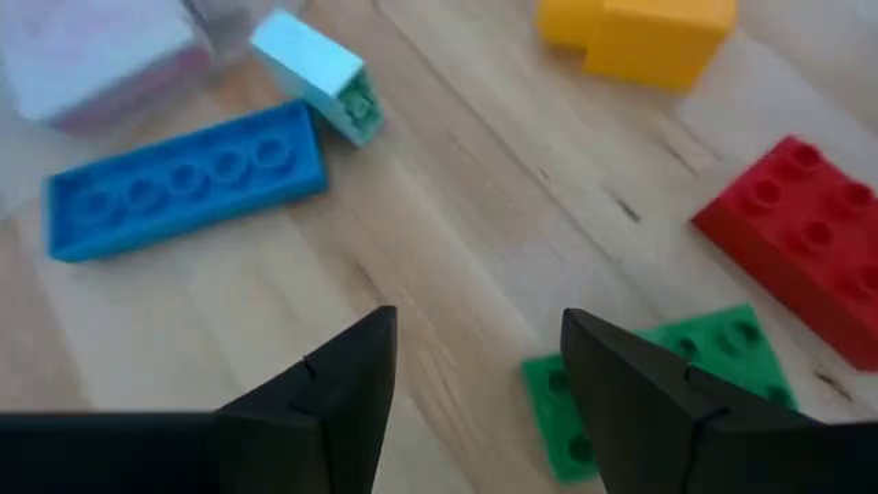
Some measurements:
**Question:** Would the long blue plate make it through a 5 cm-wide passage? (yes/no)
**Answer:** Yes.

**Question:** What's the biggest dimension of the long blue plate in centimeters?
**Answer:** 9.9

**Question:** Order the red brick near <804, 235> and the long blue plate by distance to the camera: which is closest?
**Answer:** red brick

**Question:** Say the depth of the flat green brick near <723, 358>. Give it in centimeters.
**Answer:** 11.6

